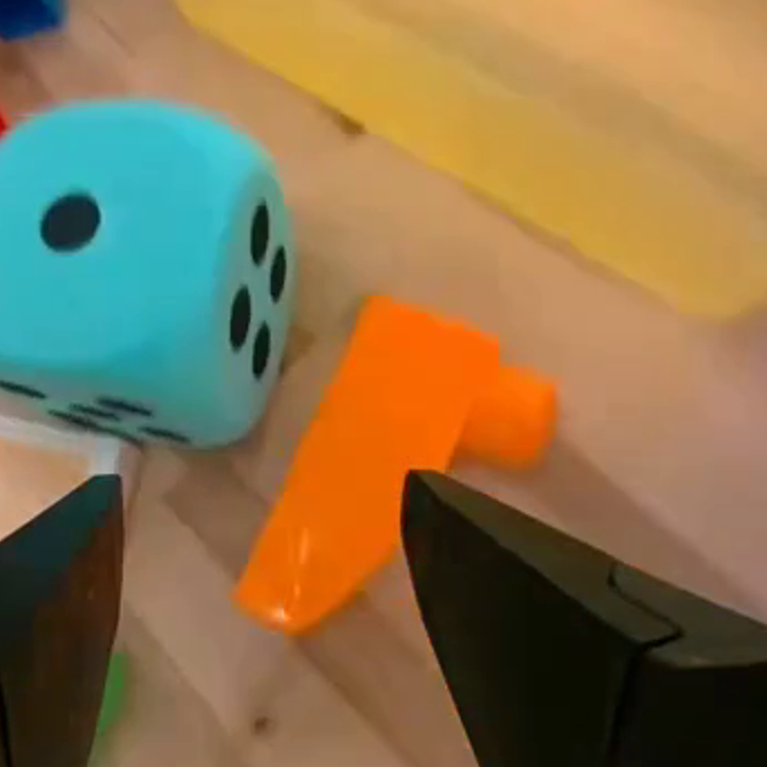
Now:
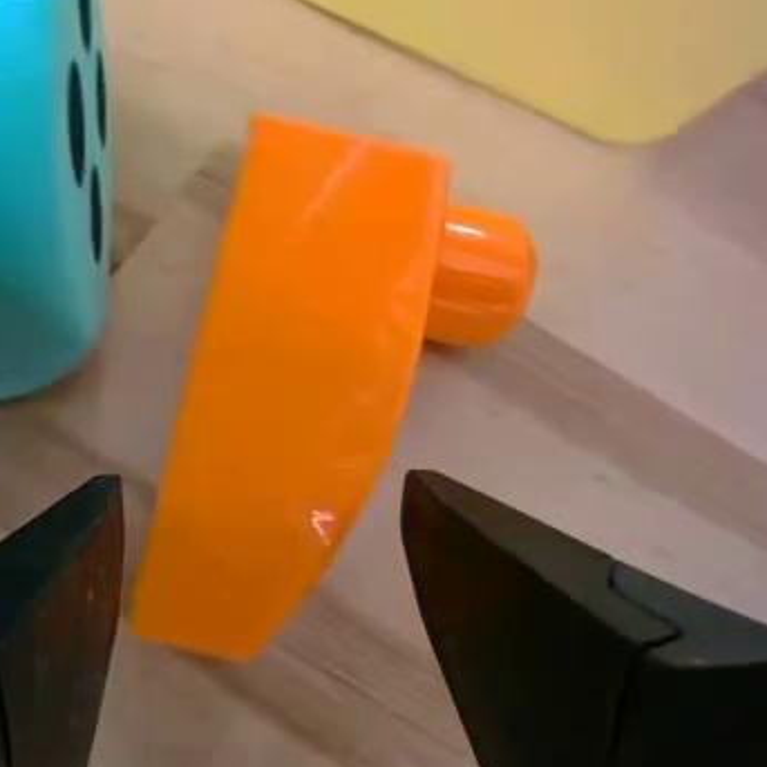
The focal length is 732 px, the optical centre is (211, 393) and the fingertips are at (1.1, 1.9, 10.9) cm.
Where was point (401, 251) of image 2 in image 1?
[450, 391]
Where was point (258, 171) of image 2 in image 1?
[365, 328]
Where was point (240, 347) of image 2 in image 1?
[336, 437]
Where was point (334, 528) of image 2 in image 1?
[379, 549]
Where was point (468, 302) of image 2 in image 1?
[505, 429]
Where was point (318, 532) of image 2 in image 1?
[369, 551]
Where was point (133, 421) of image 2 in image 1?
[276, 471]
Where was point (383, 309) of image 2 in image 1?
[432, 426]
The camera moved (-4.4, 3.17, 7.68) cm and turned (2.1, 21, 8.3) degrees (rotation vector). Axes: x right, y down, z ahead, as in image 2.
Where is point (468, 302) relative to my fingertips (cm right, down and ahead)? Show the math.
Match in image 1: (505, 429)
Lens distortion: small
Corrected for the turn = (505, 429) rotated by (-2.1, -21, -8.3) degrees = (227, 431)
Parallax in x = 227 - 468 = -241 px
Pixels from centre = 227 - 211 = 16 px
Depth = (focal length * move right - pixels from centre * move ahead) / parallax = (732 * (-4.4) - 16 * 7.68) / (-241) = (-3220.8 - 122.88) / (-241) = -3343.68 / (-241) = 13.9 cm
Right of the camera = (x - centre x) * depth / focal length = (468 - 211) * 13.9 / 732 = 4.9 cm
Down from the camera = (y - centre y) * depth / focal length = (302 - 393) * 13.9 / 732 = -1.7 cm
From the fingertips = (right, down, depth) - fingertips = (4.9, -1.7, 13.9) - (1.1, 1.9, 10.9) = (3.8, -3.6, 3.0) cm
Between the fingers? no
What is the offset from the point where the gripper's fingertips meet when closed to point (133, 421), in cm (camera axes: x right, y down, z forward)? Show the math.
Match in image 1: (276, 471)
Lens distortion: small
Corrected for the turn = (276, 471) rotated by (-2.1, -21, -8.3) degrees = (16, 511)
Parallax in x = 16 - 133 = -117 px
Pixels from centre = 16 - 211 = -195 px
Depth = (focal length * move right - pixels from centre * move ahead) / parallax = (732 * (-4.4) - (-195) * 7.68) / (-117) = (-3220.8 - (-1497.6)) / (-117) = -1723.2 / (-117) = 14.7 cm
Right of the camera = (x - centre x) * depth / focal length = (133 - 211) * 14.7 / 732 = -1.6 cm
Down from the camera = (y - centre y) * depth / focal length = (421 - 393) * 14.7 / 732 = 0.6 cm
From the fingertips = (right, down, depth) - fingertips = (-1.6, 0.6, 14.7) - (1.1, 1.9, 10.9) = (-2.7, -1.3, 3.8) cm
Between the fingers? no
